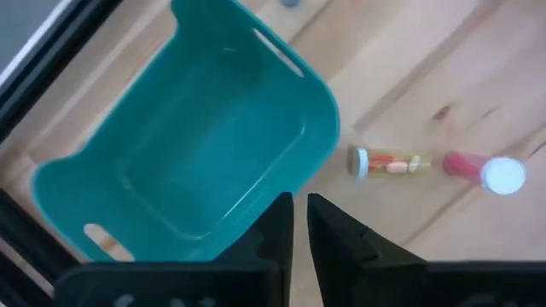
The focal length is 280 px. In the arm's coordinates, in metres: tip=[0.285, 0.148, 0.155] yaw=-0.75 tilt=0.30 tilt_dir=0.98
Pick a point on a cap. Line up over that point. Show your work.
Cap: pixel (503, 170)
Going straight down, the gripper lands at: (295, 169)
Gap right in the image ≈ 0.157 m
Gap up in the image ≈ 0.002 m
Image right, in the arm's axes = (cos(yaw), sin(yaw)) = (cos(-0.75), sin(-0.75)) = (0.732, -0.682)
Image up, in the arm's axes = (-sin(yaw), cos(yaw)) = (0.682, 0.732)
Move = gap right × image right + gap up × image up = 0.157 × (0.732, -0.682) + 0.002 × (0.682, 0.732) = (0.116, -0.106) m
Target = tip + move = (0.285, 0.148) + (0.116, -0.106) = (0.401, 0.042) m
Length of the move = √(0.116² + (-0.106)²) = 0.157 m
Lined up already (within 0.02 m)? 0.157 ≥ 0.02, so no
